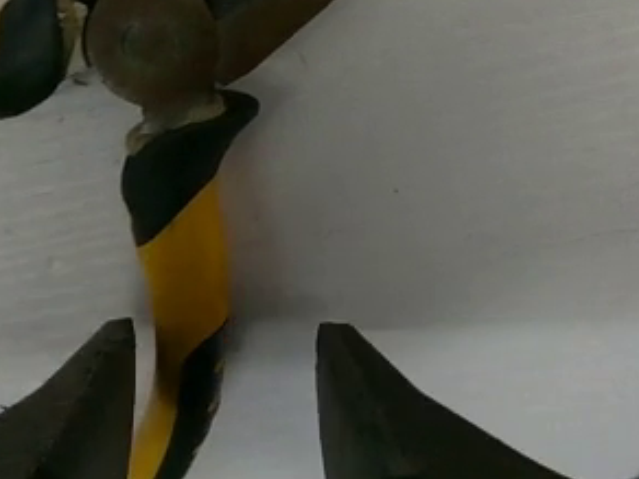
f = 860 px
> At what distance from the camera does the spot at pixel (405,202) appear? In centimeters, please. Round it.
The spot at pixel (405,202) is at a depth of 14 centimeters.
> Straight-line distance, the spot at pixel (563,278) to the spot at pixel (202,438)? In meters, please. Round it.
The Euclidean distance from the spot at pixel (563,278) to the spot at pixel (202,438) measures 0.07 meters.
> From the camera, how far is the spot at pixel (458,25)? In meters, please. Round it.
Measured from the camera, the spot at pixel (458,25) is 0.13 meters away.
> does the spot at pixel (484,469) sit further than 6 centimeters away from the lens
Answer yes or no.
Yes.
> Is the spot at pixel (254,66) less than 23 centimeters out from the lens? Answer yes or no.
Yes.
